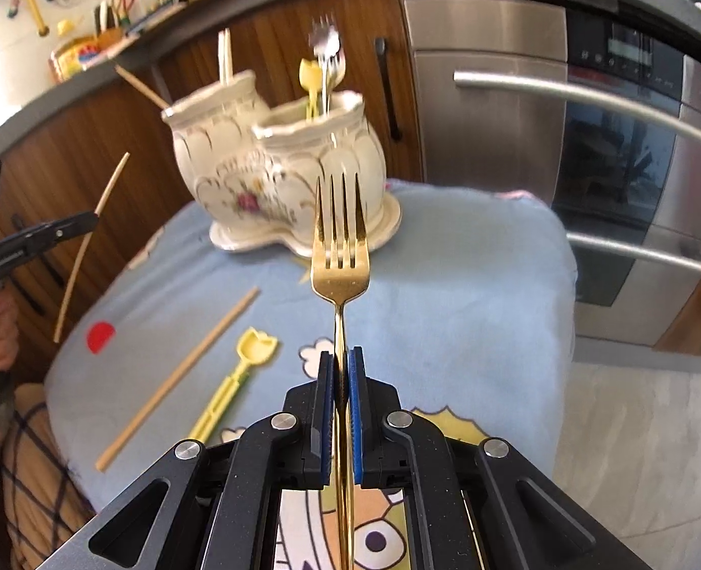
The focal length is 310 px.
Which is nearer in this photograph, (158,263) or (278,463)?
(278,463)

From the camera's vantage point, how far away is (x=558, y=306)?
179mm

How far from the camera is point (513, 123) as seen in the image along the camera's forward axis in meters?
0.328

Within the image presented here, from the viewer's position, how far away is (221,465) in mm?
66

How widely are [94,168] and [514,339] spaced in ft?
2.014

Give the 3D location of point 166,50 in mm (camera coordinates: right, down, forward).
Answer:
(-318, -410, 354)

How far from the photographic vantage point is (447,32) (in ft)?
0.887

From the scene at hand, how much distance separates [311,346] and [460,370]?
9.5 cm

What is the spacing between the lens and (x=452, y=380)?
164mm

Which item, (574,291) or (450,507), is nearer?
(450,507)

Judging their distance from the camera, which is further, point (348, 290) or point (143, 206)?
point (143, 206)

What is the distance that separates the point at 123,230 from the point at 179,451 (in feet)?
1.824

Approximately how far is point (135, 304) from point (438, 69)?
1.456 feet

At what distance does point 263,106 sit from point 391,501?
10.84 inches

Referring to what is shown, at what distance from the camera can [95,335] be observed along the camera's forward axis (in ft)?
0.787

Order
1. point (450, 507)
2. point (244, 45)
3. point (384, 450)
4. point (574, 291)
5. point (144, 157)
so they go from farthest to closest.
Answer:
1. point (144, 157)
2. point (244, 45)
3. point (574, 291)
4. point (384, 450)
5. point (450, 507)

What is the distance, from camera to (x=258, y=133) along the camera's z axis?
176 mm

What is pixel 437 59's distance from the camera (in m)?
0.304

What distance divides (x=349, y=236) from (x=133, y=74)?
58.6 cm

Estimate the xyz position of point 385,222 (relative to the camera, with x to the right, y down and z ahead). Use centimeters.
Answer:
(2.7, -4.9, 23.8)

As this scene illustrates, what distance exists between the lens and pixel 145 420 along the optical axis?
17.2cm

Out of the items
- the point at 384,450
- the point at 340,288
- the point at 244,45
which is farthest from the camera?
the point at 244,45

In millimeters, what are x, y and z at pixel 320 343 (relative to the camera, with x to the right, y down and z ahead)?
(-20, 38, 200)
